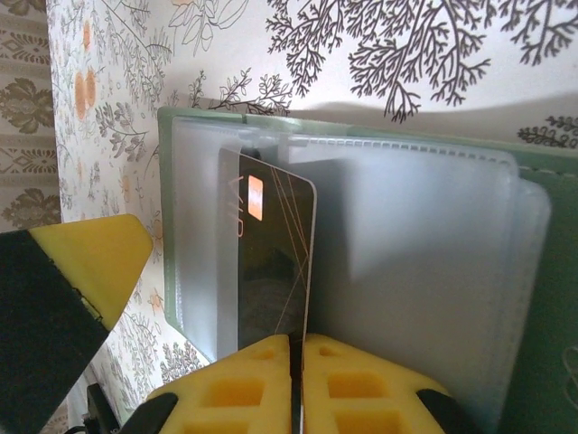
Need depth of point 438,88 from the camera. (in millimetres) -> 70 millimetres, roughly.
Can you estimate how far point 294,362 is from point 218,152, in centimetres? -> It's about 6.9 centimetres.
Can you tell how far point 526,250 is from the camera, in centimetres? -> Its depth is about 5.7 centimetres.
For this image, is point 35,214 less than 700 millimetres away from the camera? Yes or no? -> Yes.
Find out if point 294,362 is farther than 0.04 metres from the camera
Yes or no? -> Yes.
